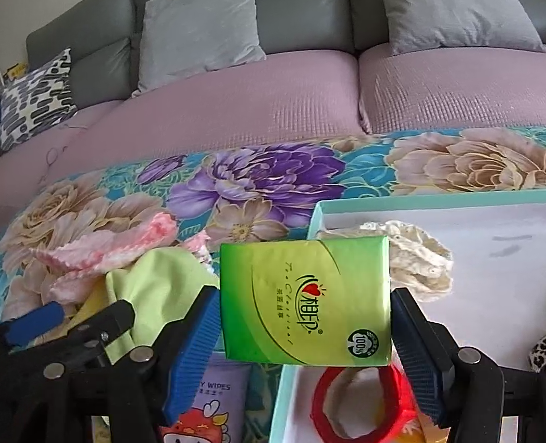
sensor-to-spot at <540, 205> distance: 19.2 cm
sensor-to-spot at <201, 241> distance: 25.2 cm
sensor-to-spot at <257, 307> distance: 11.4 cm
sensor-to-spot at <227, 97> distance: 57.3 cm
